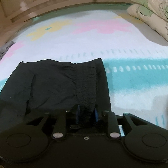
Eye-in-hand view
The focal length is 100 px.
Question: distance camera the surface at <113, 84>
Answer: 0.210 metres

Question: Estimate the distance between the camera and the surface at <143, 60>.
Answer: 0.238 metres

Question: What's the range from the camera to the surface at <116, 36>?
Answer: 0.338 metres

